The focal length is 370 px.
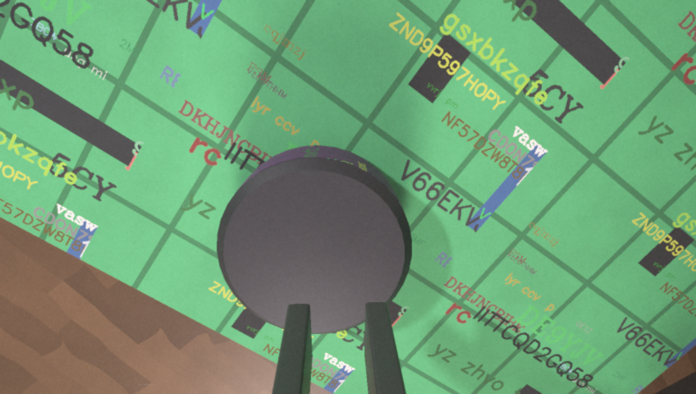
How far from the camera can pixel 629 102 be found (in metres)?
0.17

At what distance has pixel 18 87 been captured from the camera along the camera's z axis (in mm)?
166

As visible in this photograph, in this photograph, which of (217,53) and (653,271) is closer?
(217,53)

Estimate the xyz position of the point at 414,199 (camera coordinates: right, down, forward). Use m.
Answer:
(0.033, 0.001, 0.188)

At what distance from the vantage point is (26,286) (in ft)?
0.66

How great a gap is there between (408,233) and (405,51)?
3.18 inches

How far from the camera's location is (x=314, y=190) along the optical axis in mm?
148

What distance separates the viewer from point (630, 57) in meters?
0.17

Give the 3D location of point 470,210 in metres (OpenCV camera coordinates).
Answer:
(0.063, 0.007, 0.191)

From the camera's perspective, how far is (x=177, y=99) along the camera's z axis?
0.557 feet

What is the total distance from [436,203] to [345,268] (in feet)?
0.20

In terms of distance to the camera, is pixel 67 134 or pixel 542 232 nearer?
pixel 67 134

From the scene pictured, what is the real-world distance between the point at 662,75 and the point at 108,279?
29.4 centimetres

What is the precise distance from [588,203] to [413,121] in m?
0.10

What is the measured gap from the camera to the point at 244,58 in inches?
6.49

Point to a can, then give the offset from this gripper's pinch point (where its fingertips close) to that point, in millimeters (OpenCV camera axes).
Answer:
(314,238), offset (-11, -27, 30)

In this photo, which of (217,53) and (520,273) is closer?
(217,53)

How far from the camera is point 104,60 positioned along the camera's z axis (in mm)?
164
